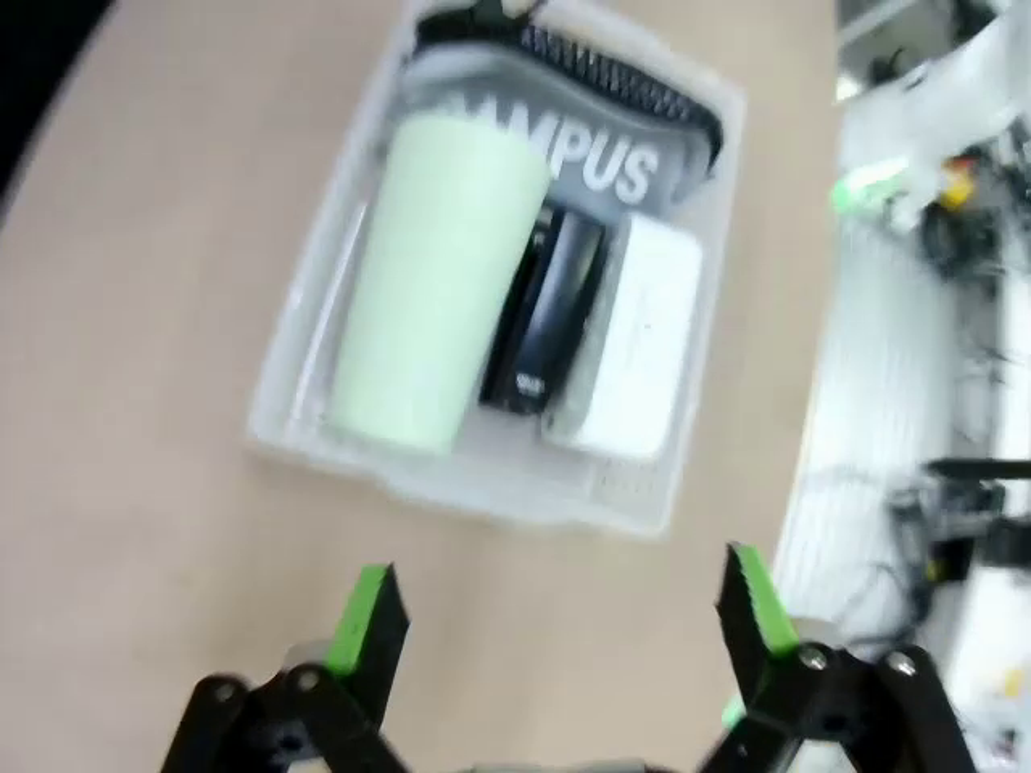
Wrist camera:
Q1. distance from the pouch near [596, 153] to the black stapler near [548, 308]?
A1. 4.0 in

Q2. Find the real distance, not the image one, between the basket near [469, 485] and the cup near [437, 274].
A2. 5.4 in

Q3. how wide would u say the cup is
A3. 3.0 in

